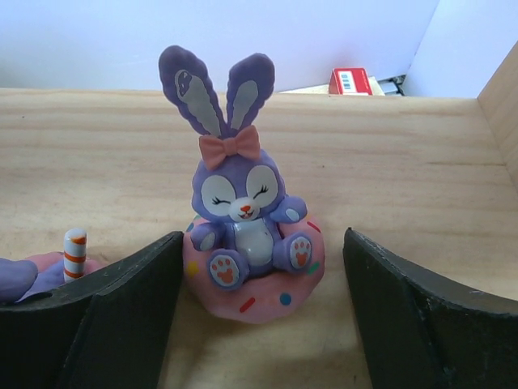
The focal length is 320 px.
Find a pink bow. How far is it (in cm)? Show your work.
Pixel: (216, 149)
Opposite edges: (202, 154), (258, 140)
Size in the image = √((258 − 202)² + (154 − 140)²) = 58 px
Physical size ≈ 2.2 cm
Depth = focal length × physical size / size in the image = 320 × 2.2 / 58 = 12.1 cm
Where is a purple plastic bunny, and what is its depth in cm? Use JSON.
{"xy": [239, 194], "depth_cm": 12.1}
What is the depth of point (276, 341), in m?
0.131
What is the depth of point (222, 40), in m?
0.435
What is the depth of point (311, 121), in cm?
19.3
